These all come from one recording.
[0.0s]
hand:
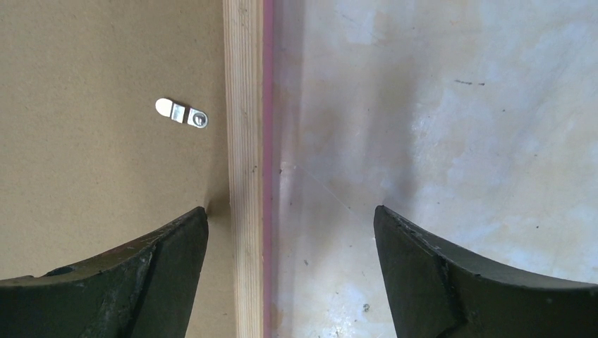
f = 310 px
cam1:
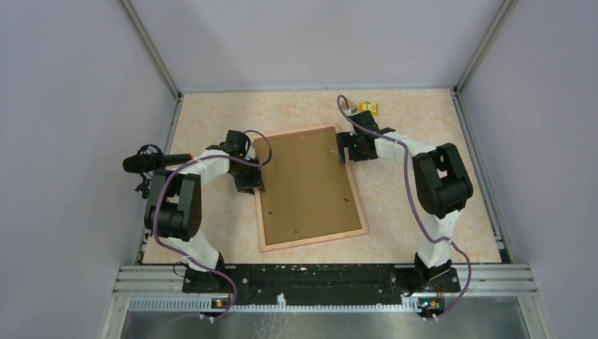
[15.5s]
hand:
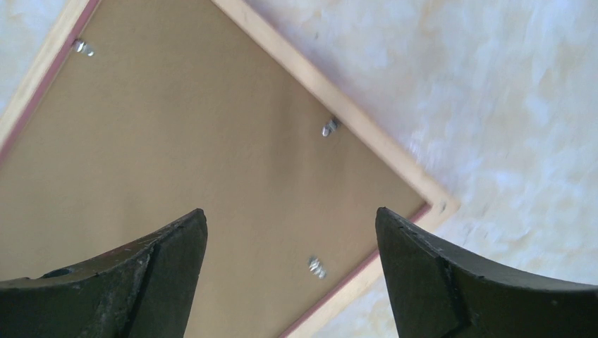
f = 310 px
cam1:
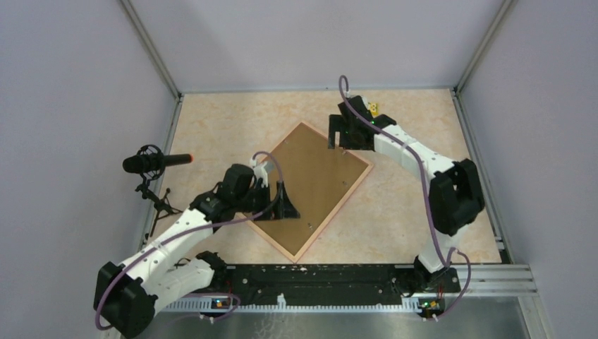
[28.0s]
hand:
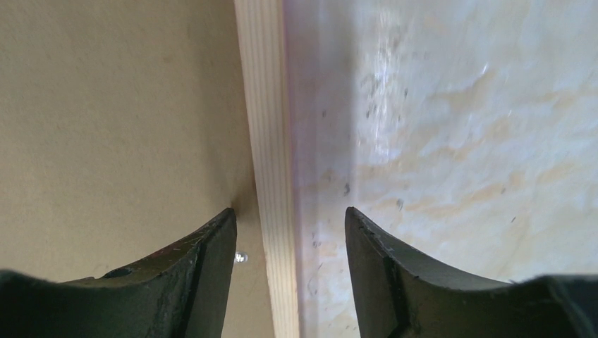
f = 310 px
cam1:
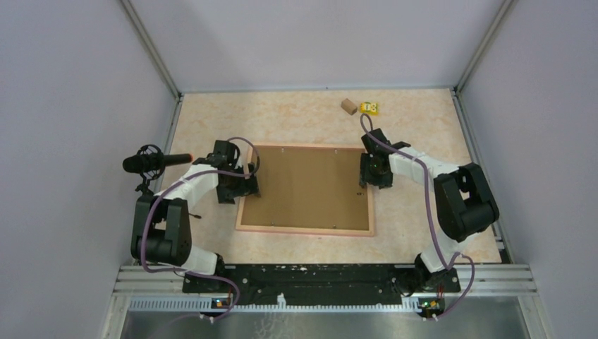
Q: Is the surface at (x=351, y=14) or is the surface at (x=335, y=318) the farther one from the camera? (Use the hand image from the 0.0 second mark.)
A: The surface at (x=335, y=318) is further.
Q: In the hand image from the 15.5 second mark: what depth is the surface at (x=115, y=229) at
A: Depth: 29.6 cm.
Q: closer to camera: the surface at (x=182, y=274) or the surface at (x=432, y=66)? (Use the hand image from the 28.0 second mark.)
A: Should be the surface at (x=182, y=274).
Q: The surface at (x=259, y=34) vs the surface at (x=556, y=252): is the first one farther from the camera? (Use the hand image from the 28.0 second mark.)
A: Nope.
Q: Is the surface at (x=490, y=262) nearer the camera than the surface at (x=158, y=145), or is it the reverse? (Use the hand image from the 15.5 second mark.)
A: The surface at (x=490, y=262) is in front.
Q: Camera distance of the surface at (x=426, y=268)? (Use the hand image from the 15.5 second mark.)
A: 9.1 cm from the camera.
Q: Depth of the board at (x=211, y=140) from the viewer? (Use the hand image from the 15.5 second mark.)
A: Roughly 26.5 cm.
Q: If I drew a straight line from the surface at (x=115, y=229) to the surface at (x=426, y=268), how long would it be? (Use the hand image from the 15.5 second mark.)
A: Around 30.1 cm.
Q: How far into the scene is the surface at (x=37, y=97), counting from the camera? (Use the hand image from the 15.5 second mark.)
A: Roughly 27.6 cm from the viewpoint.
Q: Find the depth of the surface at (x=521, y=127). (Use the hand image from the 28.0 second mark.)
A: About 13.7 cm.
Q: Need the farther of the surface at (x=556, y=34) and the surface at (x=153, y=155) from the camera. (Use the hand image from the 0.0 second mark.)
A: My answer is the surface at (x=153, y=155).
